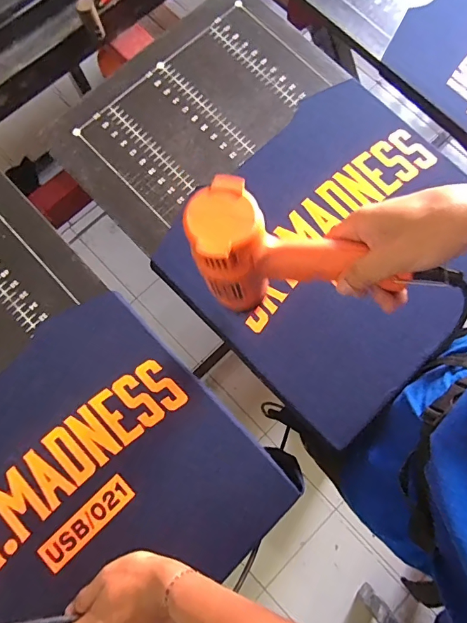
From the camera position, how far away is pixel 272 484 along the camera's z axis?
0.510 m

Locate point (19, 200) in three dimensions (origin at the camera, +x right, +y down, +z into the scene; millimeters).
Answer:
(-293, -154, 584)

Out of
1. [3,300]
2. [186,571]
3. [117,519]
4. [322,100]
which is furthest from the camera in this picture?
[322,100]

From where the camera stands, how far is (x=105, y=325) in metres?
0.547

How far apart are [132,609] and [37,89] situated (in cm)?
68.2

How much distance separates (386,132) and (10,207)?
1.773ft

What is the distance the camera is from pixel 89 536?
1.645 ft

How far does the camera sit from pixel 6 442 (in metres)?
0.521

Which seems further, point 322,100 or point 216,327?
point 322,100

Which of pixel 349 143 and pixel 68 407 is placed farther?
pixel 349 143

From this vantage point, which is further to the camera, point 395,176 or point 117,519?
point 395,176

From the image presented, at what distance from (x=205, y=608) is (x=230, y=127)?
0.578 metres

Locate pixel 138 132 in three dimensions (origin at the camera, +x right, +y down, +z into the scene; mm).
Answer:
(-138, -259, 607)

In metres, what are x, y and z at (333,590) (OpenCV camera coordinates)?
(0.304, 0.845, 1.302)

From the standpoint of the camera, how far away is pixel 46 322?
55.1 centimetres

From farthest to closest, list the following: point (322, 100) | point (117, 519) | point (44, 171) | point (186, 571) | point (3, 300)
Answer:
1. point (44, 171)
2. point (322, 100)
3. point (3, 300)
4. point (117, 519)
5. point (186, 571)

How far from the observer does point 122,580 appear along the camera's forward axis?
45.7 cm

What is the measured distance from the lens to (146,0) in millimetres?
639

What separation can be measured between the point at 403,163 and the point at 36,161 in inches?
22.16

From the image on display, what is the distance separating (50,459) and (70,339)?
0.145 m

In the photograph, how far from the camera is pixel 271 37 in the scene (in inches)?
24.82

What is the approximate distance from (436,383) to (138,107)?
0.548m

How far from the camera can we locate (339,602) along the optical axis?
50.70 inches
